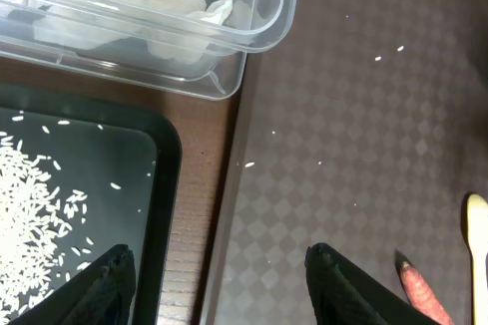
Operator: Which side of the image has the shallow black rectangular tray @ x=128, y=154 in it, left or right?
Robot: left
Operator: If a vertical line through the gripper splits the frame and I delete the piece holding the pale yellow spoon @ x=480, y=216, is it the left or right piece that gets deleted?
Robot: right
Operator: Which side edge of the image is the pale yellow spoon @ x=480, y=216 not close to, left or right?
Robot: left
